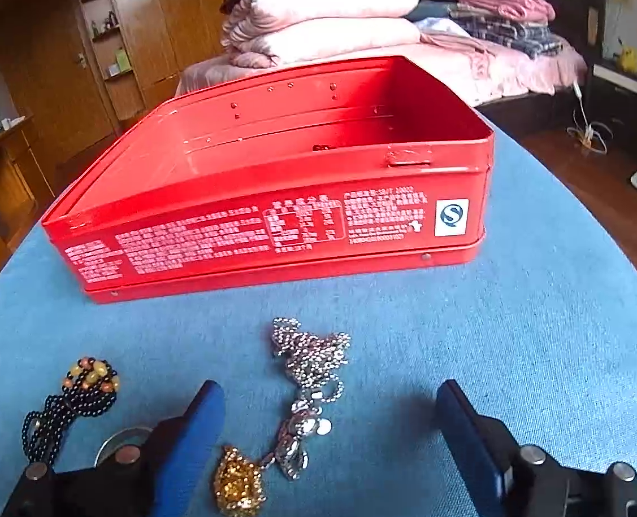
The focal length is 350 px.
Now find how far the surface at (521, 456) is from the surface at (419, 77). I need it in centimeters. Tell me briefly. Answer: The surface at (419, 77) and the surface at (521, 456) sit about 26 centimeters from each other.
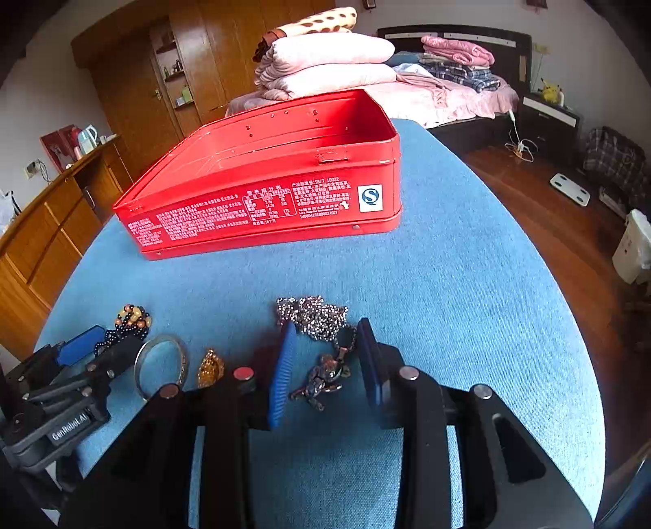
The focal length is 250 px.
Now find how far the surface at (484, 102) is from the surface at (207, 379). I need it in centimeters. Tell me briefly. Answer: The surface at (207, 379) and the surface at (484, 102) sit about 182 centimeters from each other.
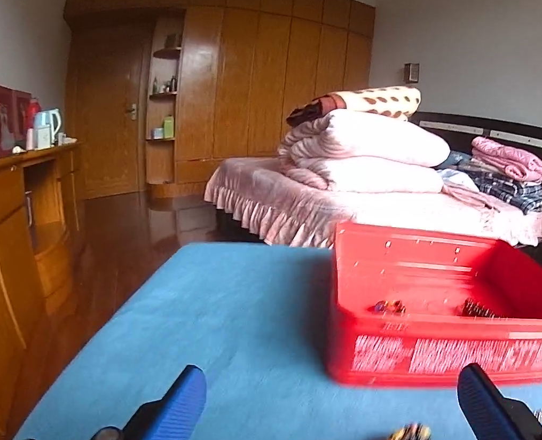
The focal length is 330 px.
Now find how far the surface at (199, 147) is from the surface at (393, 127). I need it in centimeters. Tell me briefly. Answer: The surface at (393, 127) and the surface at (199, 147) sit about 249 centimeters from each other.
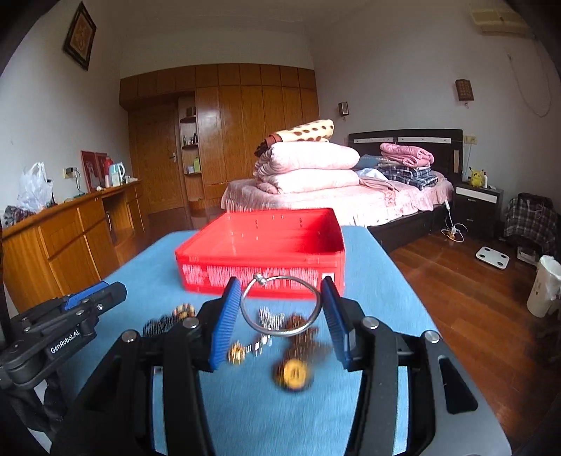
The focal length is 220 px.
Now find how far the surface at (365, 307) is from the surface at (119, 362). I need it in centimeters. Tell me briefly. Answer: The surface at (119, 362) and the surface at (365, 307) sit about 26 centimeters from each other.
